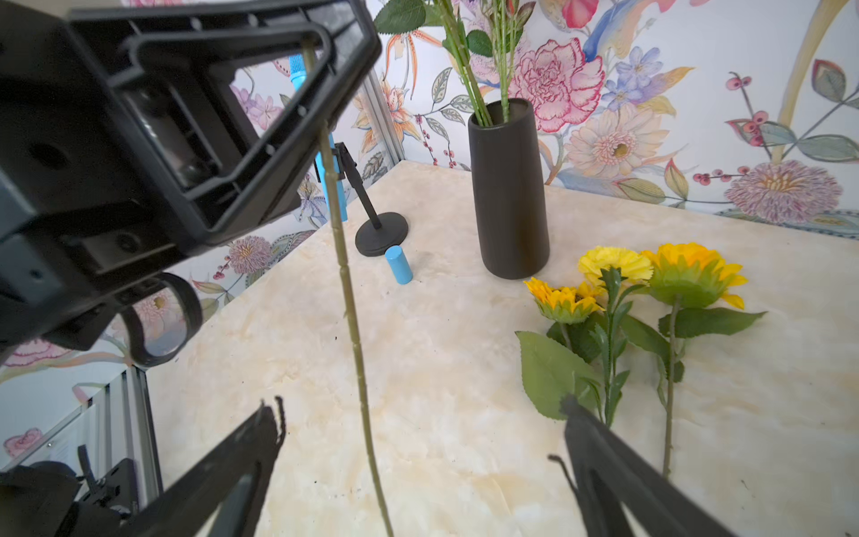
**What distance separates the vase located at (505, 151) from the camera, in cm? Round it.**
32cm

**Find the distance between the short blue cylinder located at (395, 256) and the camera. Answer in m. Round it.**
0.47m

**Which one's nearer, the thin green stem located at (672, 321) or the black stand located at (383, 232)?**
the thin green stem

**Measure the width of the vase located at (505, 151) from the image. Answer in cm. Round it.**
8cm

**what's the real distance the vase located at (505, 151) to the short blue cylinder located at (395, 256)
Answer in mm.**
224mm

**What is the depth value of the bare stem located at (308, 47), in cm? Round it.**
9cm

